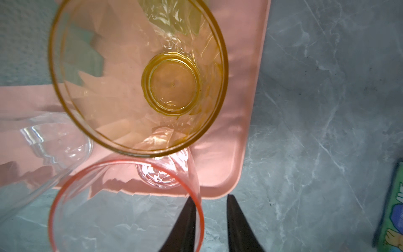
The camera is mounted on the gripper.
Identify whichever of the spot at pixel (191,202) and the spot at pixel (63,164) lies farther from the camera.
the spot at pixel (63,164)
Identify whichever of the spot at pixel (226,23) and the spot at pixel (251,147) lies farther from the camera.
the spot at pixel (251,147)
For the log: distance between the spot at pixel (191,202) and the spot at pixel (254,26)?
17.2 cm
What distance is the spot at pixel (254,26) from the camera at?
15.8 cm
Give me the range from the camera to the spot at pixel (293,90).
17.6 cm
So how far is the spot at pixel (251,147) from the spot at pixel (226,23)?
14.0 cm
